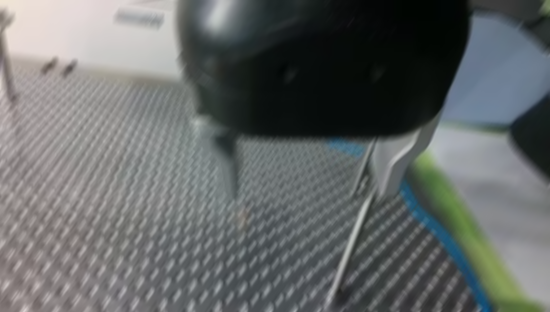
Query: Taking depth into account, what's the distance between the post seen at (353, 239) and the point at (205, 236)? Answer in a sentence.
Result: The vector from the post seen at (353, 239) to the point at (205, 236) has a length of 6 inches.
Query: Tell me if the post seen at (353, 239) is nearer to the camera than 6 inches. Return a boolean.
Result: False
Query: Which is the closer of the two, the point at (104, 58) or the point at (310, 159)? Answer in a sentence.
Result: Between the point at (104, 58) and the point at (310, 159), the one closer to the camera is the point at (310, 159).
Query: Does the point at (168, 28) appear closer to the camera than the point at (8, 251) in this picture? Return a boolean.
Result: False
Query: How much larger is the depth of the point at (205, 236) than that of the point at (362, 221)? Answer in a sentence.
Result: Compared with the point at (362, 221), the point at (205, 236) is farther from the lens by 3 inches.
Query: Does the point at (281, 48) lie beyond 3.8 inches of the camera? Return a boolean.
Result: False
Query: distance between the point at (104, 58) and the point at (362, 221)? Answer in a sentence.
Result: The point at (362, 221) lies at a distance from the point at (104, 58) of about 40 inches.
